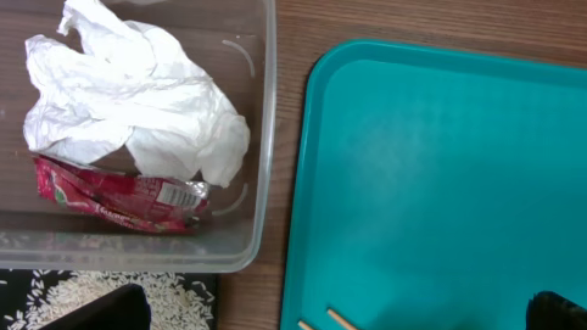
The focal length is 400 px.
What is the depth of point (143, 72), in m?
0.299
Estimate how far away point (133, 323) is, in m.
0.089
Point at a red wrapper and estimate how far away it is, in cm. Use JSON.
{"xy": [150, 203], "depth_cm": 30.8}
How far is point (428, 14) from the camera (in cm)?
34.7
